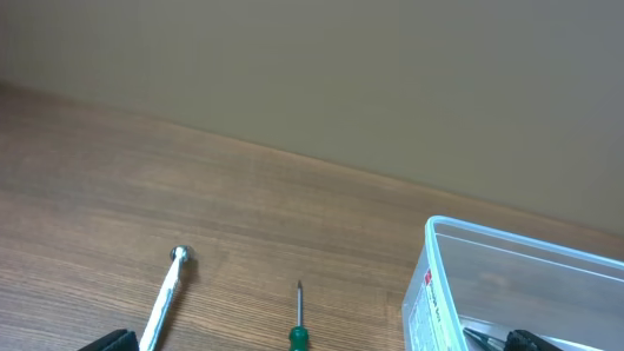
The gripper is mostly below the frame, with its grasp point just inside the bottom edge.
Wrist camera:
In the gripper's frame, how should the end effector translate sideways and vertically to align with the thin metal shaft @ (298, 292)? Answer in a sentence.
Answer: It's 25 millimeters left and 148 millimeters down in the gripper's frame.
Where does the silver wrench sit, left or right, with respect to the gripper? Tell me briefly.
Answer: Left, no doubt.
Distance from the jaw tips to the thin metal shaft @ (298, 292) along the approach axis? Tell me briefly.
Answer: I'd say 213 millimeters.
